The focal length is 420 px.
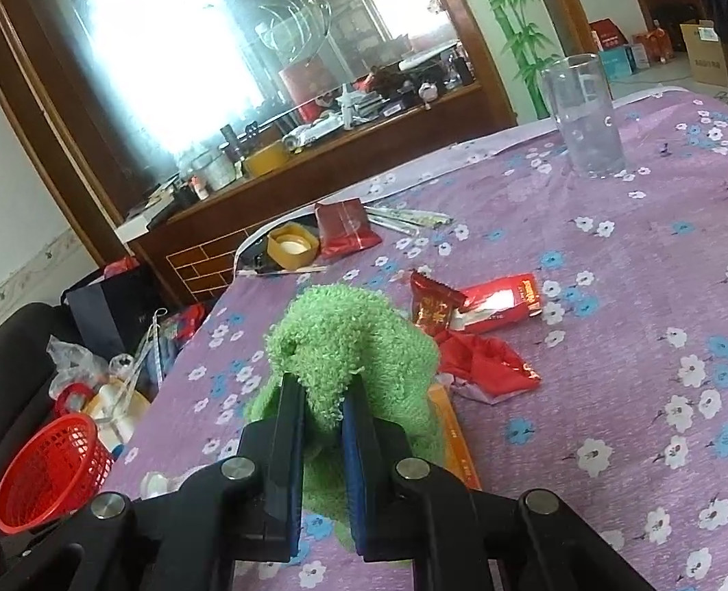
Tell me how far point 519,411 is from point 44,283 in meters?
1.79

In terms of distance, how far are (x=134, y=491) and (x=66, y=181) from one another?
1459 mm

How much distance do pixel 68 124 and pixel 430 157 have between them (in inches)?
48.07

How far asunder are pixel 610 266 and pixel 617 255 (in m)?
0.02

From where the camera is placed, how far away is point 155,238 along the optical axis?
1249 millimetres

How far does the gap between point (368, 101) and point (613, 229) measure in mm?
706

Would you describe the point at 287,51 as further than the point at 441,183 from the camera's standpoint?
Yes

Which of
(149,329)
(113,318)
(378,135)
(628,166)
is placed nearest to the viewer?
(628,166)

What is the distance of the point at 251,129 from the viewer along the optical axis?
103.3cm

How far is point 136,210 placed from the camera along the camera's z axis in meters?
1.22

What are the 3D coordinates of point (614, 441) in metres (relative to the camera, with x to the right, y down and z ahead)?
(0.160, 0.092, 0.220)

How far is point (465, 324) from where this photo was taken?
33.7cm

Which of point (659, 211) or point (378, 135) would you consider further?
point (378, 135)

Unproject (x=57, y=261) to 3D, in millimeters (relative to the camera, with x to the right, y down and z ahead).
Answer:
(-1293, -134, 1437)

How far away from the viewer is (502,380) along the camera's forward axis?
275mm

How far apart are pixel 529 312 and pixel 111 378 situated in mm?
1168

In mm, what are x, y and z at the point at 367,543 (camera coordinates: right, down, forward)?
(2, 46, 68)

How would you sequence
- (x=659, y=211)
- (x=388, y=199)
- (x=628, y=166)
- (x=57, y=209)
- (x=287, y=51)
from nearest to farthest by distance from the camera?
(x=659, y=211)
(x=628, y=166)
(x=388, y=199)
(x=287, y=51)
(x=57, y=209)

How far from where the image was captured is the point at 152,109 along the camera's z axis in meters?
1.18

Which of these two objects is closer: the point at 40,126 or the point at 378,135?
the point at 378,135

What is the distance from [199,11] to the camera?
0.93 m

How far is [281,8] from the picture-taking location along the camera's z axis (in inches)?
35.48

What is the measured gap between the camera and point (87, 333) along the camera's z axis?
3.823 feet
